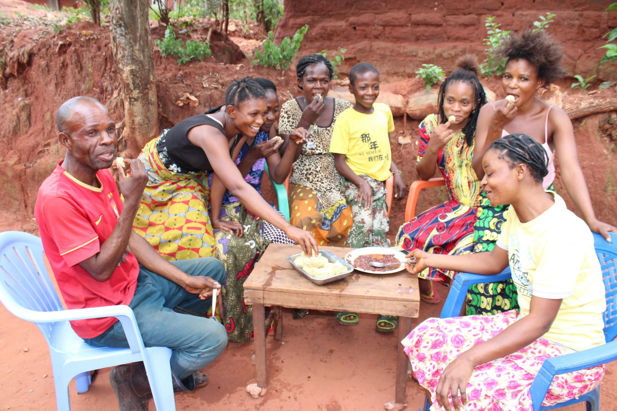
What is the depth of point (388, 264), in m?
2.49
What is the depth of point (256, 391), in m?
2.56
